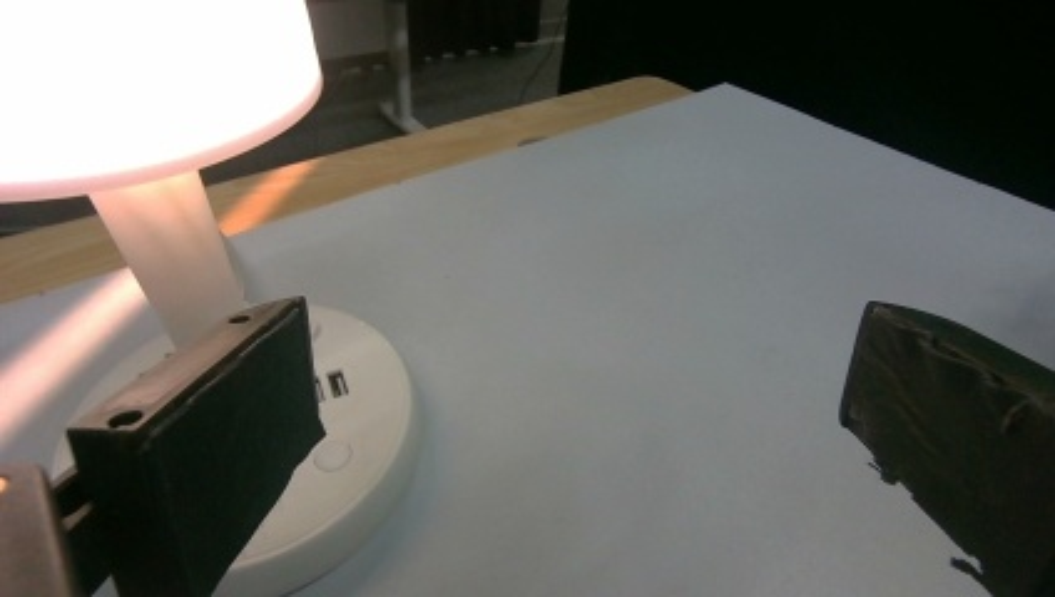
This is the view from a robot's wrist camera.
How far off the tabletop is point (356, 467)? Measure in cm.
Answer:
About 2.8 cm
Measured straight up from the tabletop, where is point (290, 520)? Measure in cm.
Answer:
About 2.8 cm
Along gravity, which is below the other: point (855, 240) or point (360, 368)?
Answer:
Point (855, 240)
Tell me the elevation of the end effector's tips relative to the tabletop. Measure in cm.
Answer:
About 11.3 cm
